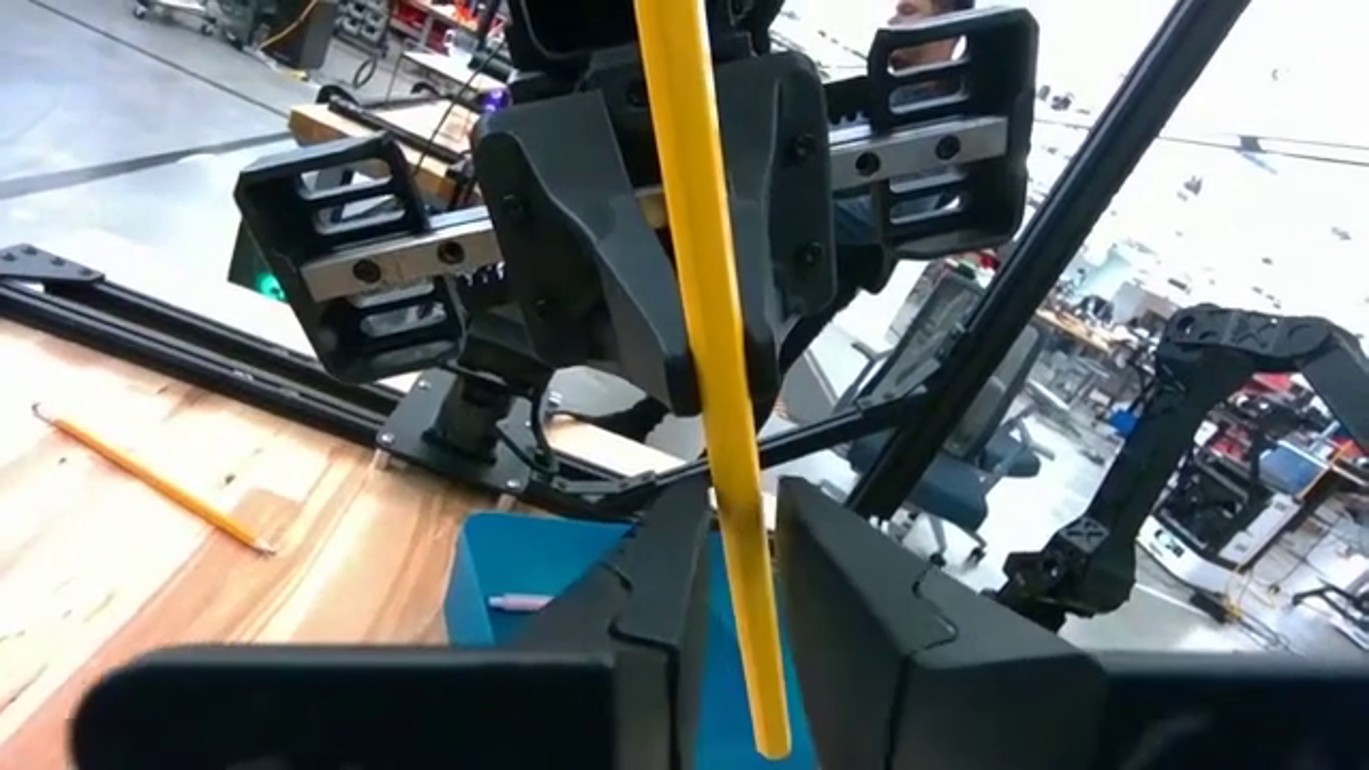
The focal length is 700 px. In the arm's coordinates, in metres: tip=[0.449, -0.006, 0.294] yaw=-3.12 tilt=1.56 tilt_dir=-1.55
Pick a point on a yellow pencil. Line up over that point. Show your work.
Yellow pencil: pixel (717, 366)
Spot straight below the gripper: (753, 512)
Gap right in the picture ≈ -0.015 m
Gap up in the picture ≈ 0.005 m
Picture right, in the arm's axes = (cos(yaw), sin(yaw)) = (cos(-3.12), sin(-3.12)) = (-1.000, -0.022)
Picture up, in the arm's axes = (-sin(yaw), cos(yaw)) = (0.022, -1.000)
Move = gap right × picture right + gap up × picture up = -0.015 × (-1.000, -0.022) + 0.005 × (0.022, -1.000) = (0.015, -0.005) m
Goal = tip + move = (0.449, -0.006) + (0.015, -0.005) = (0.464, -0.011) m
Distance to move = √(0.015² + (-0.005)²) = 0.016 m
Lined up before moving (within 0.02 m)? 0.016 < 0.02, so yes
